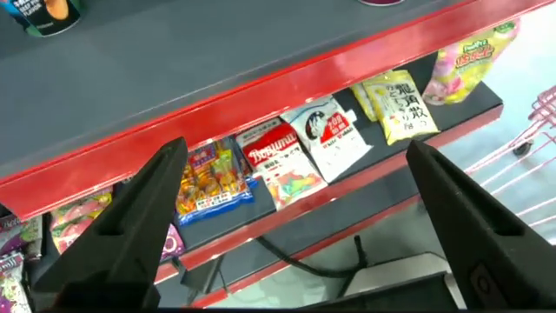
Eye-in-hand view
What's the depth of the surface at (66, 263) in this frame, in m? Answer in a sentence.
The camera sees the surface at (66, 263) at a depth of 0.069 meters.

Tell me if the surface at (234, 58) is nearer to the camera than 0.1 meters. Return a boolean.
False

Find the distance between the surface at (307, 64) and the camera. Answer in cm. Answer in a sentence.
The camera is separated from the surface at (307, 64) by 24.8 centimeters.

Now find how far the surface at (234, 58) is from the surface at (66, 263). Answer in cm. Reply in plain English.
Straight-line distance, the surface at (66, 263) to the surface at (234, 58): 21.5 centimeters.

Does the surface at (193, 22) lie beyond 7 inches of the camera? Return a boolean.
True

